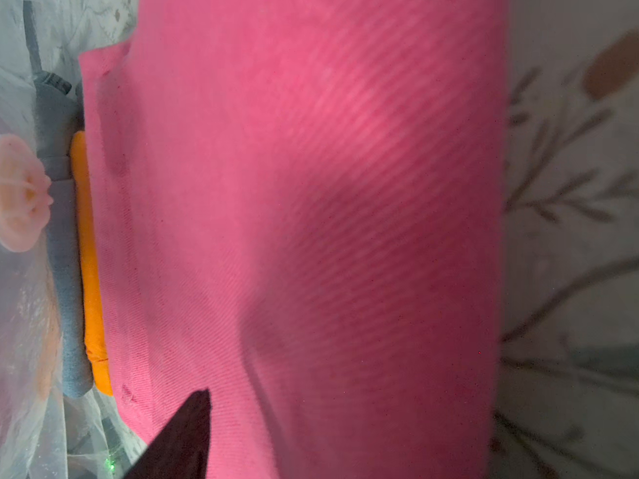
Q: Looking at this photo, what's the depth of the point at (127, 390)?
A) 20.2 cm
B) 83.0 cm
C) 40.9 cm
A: A)
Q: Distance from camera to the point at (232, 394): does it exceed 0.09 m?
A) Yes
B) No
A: A)
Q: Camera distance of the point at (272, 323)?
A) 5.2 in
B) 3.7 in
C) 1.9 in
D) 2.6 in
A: B)
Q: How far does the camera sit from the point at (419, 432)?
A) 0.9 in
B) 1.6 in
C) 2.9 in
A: C)
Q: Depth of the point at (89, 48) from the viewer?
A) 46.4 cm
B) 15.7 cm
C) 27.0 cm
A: C)
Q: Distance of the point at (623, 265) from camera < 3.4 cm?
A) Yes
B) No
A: B)
